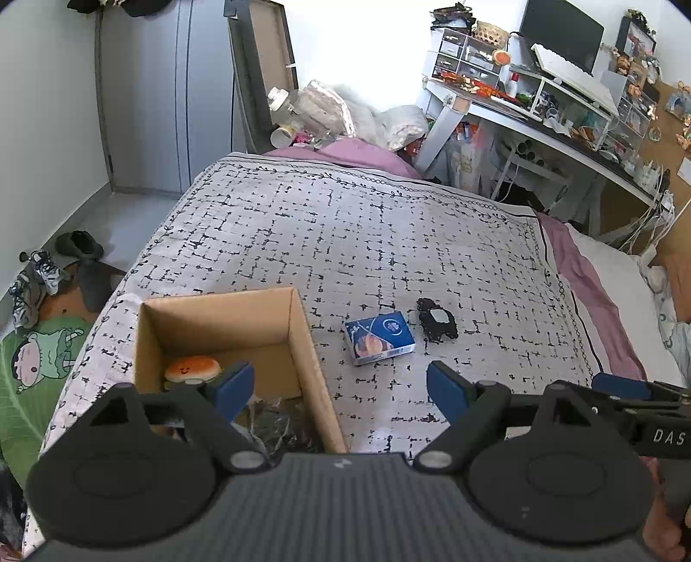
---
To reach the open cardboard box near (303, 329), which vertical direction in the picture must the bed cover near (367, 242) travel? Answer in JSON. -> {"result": "down"}
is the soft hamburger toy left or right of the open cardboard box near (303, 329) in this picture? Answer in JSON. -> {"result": "left"}
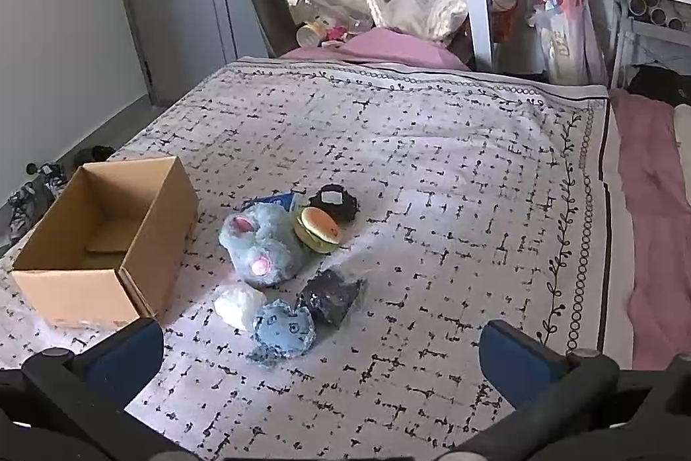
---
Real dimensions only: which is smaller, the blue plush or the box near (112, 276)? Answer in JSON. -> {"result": "blue plush"}
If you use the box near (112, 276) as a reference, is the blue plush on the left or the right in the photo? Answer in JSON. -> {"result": "right"}
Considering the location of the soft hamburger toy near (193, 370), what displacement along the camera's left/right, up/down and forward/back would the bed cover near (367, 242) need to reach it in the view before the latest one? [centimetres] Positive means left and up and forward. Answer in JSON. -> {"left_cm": 18.6, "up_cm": -15.4, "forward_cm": -24.9}
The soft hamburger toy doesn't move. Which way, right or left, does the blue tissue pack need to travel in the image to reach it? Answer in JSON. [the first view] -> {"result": "left"}
